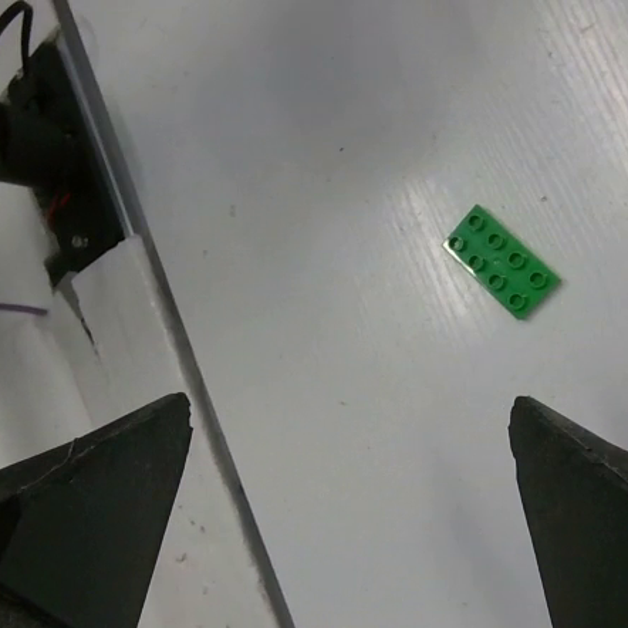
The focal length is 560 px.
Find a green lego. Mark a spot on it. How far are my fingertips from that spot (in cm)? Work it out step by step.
Where the fingertips would meet: pixel (348, 407), depth ≈ 14.9 cm
Green lego: pixel (488, 249), depth ≈ 31.5 cm
Forward = object depth - fingertip depth = 31.5 - 14.9 = 16.6 cm
Right of the fingertips ≈ 7.3 cm
Down from the fingertips ≈ -6.9 cm
Total distance = √(forward² + right² + down²) = √(16.6² + 7.3² + (-6.9)²) = 19.4 cm
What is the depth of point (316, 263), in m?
0.38
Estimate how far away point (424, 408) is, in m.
0.35
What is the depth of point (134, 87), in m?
0.46
